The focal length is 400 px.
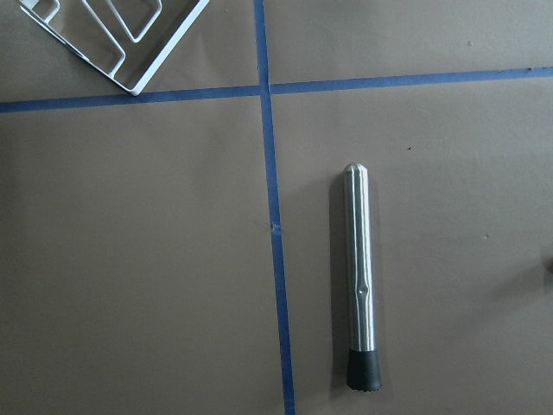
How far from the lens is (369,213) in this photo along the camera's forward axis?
1.268 ft

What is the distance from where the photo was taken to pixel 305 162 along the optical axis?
38.8cm

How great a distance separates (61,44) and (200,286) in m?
0.264

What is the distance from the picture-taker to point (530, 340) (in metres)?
0.394

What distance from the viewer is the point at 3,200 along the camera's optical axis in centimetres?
37.4

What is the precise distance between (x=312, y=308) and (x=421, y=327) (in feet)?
0.354

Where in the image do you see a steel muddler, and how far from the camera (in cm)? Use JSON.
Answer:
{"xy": [359, 276], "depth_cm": 37.3}

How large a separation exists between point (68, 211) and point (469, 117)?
0.396 meters

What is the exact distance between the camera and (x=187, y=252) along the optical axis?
382 millimetres

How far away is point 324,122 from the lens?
15.33 inches

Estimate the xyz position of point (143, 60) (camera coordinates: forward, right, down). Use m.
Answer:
(0.380, -0.127, -0.142)

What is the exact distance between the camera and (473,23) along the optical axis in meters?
0.397

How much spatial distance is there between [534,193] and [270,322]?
0.950 feet

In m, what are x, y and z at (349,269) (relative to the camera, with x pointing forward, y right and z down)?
(0.378, 0.068, 0.056)

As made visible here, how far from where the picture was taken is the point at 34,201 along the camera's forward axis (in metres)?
0.376
